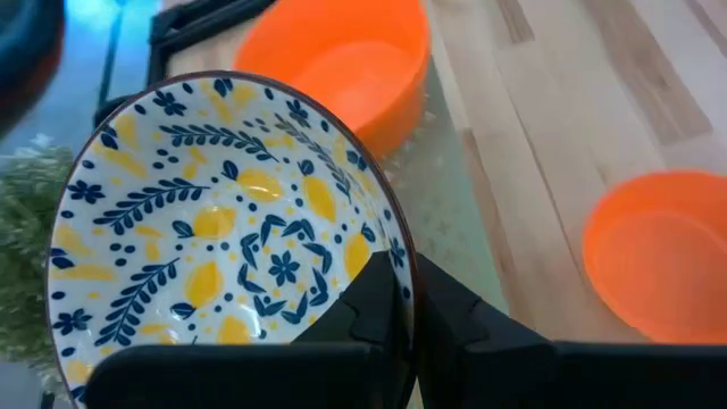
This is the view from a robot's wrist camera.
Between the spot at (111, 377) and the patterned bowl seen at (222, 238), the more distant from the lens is the patterned bowl seen at (222, 238).
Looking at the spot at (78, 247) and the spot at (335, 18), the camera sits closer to the spot at (78, 247).
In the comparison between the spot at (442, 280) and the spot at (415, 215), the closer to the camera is the spot at (442, 280).
